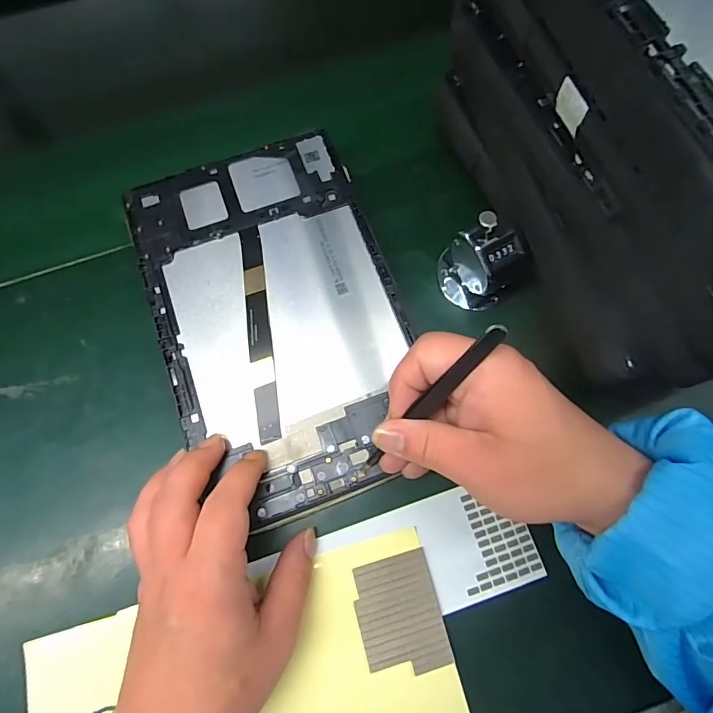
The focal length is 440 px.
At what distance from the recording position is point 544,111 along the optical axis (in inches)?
8.98

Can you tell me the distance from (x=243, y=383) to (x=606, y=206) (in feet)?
0.707

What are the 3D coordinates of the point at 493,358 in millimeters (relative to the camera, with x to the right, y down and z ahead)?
(62, 1, 199)

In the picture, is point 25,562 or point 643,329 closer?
point 643,329

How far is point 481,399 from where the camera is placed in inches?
7.85

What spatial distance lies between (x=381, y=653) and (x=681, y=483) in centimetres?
17.9

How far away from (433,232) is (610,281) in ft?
0.433

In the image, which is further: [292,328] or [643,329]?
[292,328]

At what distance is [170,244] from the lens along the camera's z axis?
29.7 centimetres

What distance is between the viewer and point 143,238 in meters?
0.298

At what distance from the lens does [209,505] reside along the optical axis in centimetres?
22.1

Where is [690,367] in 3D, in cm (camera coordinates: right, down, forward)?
(15.1, 0.5, 20.0)

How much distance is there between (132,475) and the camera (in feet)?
0.929

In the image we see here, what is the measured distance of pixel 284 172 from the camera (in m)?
0.311

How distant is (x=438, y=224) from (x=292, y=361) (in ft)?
0.474

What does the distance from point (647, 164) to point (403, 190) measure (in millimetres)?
180

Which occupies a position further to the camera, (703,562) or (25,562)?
(25,562)

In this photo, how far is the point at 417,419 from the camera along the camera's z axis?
22.0cm

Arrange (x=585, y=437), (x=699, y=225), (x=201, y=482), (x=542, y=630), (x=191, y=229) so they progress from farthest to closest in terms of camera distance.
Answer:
1. (x=191, y=229)
2. (x=542, y=630)
3. (x=201, y=482)
4. (x=585, y=437)
5. (x=699, y=225)

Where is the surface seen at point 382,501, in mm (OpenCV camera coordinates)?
(17, 93, 283)

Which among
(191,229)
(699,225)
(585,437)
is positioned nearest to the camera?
(699,225)

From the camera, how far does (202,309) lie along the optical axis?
0.287 m

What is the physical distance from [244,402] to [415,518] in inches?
5.00
